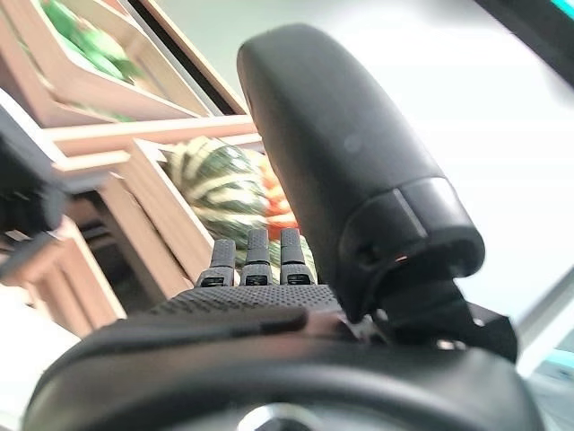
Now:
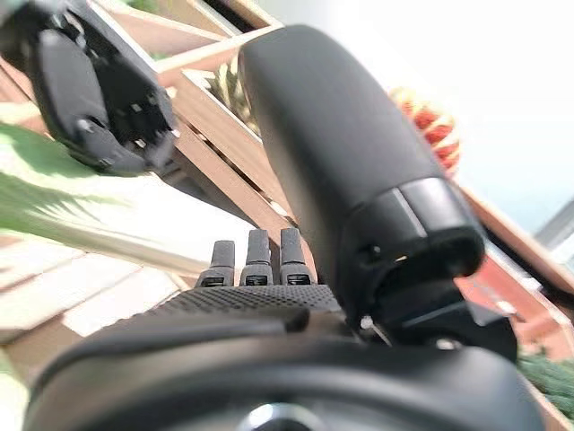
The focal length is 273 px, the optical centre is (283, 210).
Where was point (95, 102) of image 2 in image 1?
out of view
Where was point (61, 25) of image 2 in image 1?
out of view
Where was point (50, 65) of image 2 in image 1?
out of view
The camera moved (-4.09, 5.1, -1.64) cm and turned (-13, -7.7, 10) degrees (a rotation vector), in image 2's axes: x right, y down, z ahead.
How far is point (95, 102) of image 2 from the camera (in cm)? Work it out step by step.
Match in image 1: out of view, so can't triangulate
Depth by eye ≈ 17.0 cm
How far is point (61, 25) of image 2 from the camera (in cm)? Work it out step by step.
Match in image 1: out of view, so can't triangulate
Depth by eye ≈ 16.3 cm
